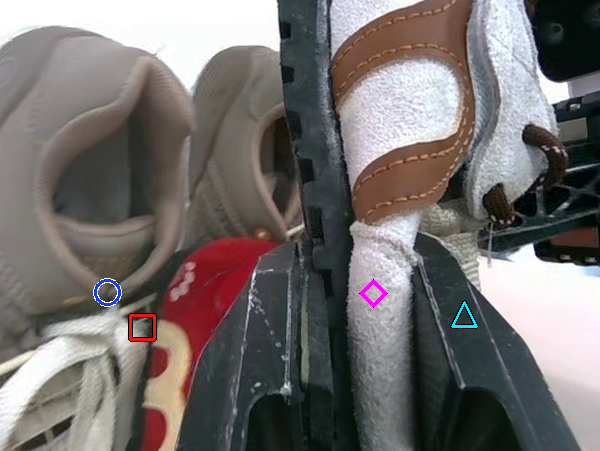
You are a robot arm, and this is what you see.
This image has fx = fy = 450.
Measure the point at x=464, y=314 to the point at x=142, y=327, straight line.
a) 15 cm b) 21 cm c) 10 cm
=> a) 15 cm
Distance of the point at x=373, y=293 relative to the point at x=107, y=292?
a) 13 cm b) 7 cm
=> a) 13 cm
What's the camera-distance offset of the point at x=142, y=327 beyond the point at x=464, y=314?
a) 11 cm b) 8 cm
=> a) 11 cm
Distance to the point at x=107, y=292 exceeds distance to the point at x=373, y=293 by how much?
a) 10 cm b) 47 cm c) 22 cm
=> a) 10 cm
